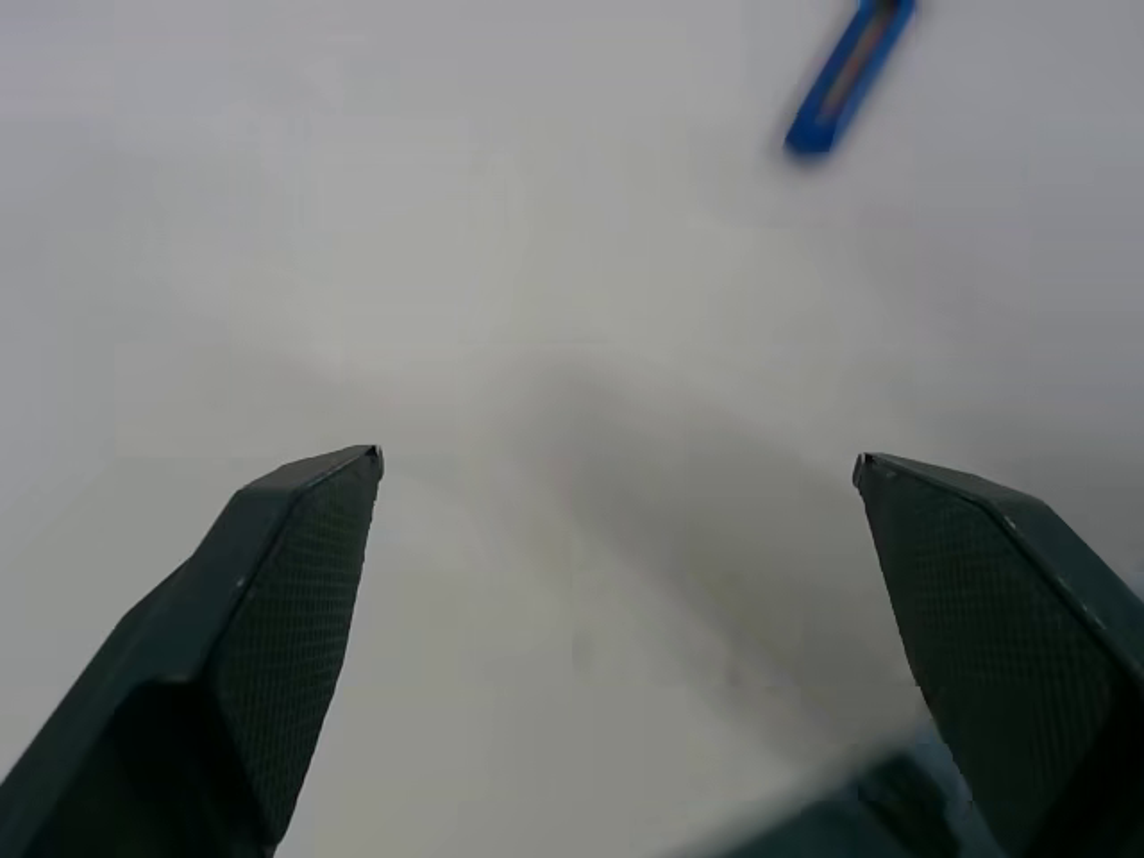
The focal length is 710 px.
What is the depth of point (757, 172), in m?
0.194
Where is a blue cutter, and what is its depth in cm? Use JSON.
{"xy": [853, 77], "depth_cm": 19.2}
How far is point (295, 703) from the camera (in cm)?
7.2
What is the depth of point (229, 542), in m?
0.068
